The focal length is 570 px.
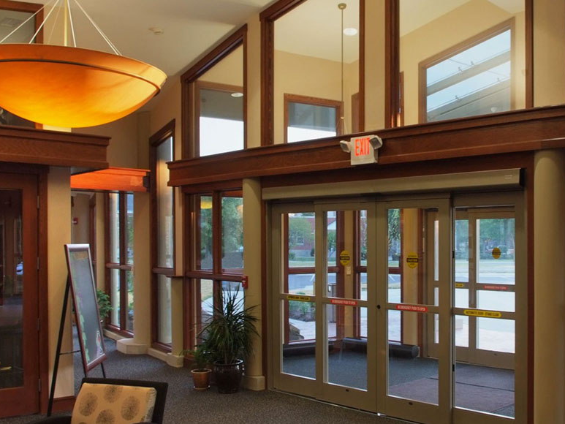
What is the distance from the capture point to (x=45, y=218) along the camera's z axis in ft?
17.8

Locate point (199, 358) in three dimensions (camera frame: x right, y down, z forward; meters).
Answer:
(-0.91, 1.61, 6.22)

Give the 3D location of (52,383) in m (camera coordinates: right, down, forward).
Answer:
(-2.03, 1.51, 5.00)

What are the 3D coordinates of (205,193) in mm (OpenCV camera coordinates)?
(-983, -239, 7264)

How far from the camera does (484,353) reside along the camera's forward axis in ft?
15.7

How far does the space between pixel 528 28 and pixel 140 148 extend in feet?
21.4

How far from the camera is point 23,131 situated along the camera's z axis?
5054 mm

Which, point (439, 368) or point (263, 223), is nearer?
point (439, 368)

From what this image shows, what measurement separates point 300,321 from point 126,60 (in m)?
4.06

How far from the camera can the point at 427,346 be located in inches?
203

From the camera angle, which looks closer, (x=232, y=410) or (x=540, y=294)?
(x=540, y=294)

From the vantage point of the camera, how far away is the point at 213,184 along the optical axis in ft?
22.8

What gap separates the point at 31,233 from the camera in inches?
211

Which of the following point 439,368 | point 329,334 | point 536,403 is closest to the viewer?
point 536,403

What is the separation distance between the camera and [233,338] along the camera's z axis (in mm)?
6042

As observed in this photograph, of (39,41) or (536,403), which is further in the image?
(39,41)

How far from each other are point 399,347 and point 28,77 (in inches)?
159

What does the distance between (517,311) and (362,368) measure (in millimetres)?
1644

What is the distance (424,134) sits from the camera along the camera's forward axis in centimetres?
477

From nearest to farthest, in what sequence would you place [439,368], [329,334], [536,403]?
[536,403] → [439,368] → [329,334]

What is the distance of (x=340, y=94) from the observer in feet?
18.3

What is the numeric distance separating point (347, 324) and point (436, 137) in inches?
84.1

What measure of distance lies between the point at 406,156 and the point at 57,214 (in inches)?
131
